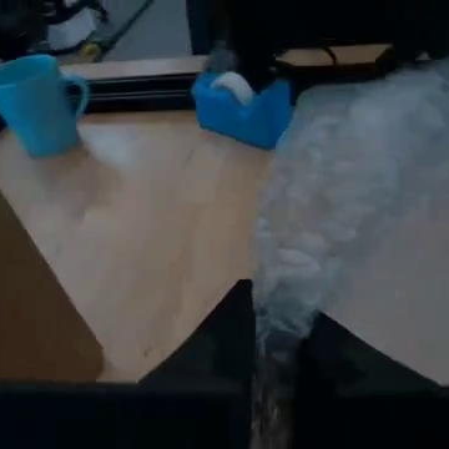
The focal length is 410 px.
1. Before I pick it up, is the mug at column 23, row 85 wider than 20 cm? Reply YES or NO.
NO
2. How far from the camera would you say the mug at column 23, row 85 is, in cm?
43.6 cm
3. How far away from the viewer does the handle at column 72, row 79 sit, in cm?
48.7 cm
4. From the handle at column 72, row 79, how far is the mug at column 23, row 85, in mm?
68 mm
